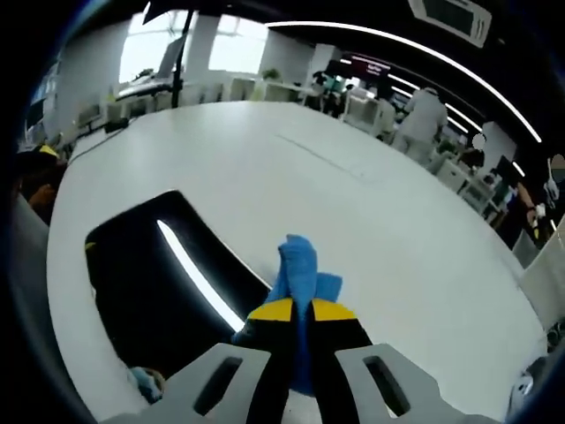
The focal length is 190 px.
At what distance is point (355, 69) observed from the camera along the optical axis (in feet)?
6.868

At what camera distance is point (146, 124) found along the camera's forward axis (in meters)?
0.391

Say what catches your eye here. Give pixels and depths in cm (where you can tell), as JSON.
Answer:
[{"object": "blue cleaning cloth", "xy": [301, 268], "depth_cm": 11.5}, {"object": "mirror", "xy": [150, 291]}]

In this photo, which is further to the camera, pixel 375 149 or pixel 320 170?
pixel 375 149

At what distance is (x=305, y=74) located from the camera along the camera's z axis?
5215 millimetres

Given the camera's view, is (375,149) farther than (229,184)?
Yes

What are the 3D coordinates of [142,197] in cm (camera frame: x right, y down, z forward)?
(-21.0, -2.7, 19.6)

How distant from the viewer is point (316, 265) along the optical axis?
120 mm

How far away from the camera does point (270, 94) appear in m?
3.322

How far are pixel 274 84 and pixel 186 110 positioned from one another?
3.506 m

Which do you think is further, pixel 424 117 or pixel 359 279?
pixel 424 117

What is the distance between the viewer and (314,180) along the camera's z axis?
0.332 meters

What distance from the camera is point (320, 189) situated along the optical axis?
0.313m

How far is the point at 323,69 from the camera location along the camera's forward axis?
16.009ft

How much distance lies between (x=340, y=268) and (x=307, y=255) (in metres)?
0.095

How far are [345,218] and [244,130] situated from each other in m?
0.360

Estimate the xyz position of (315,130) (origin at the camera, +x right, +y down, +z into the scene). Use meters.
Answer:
(0.080, -0.310, 0.617)

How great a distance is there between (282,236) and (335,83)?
4.119 m
